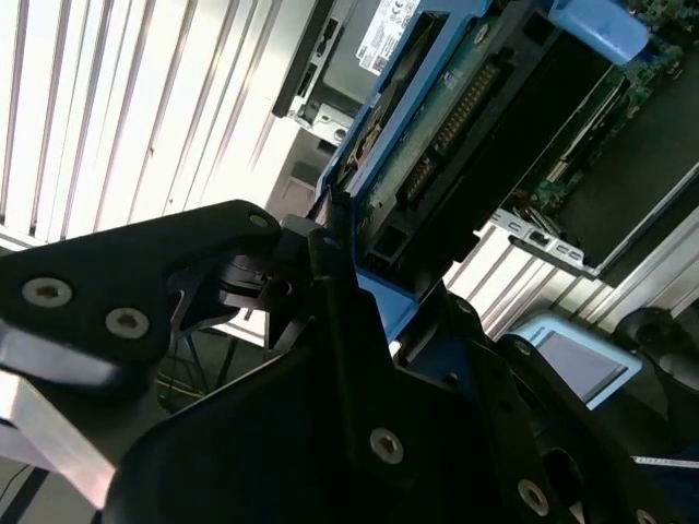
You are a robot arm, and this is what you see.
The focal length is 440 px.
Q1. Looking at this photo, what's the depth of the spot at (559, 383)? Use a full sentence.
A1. The spot at (559, 383) has a depth from the camera of 11.0 centimeters.

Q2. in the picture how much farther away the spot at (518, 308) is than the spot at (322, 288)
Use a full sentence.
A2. Compared with the spot at (322, 288), the spot at (518, 308) is farther from the lens by 55.6 centimeters.

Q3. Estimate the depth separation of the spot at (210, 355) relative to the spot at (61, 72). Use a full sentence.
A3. The camera's distance to the spot at (210, 355) is greater than its distance to the spot at (61, 72) by 129.8 centimeters.

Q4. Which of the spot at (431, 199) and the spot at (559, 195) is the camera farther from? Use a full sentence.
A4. Between the spot at (431, 199) and the spot at (559, 195), the greater distance from the camera belongs to the spot at (559, 195).

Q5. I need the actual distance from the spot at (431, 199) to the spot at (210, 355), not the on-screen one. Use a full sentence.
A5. Measured point to point, the spot at (431, 199) and the spot at (210, 355) are 182.1 centimeters apart.

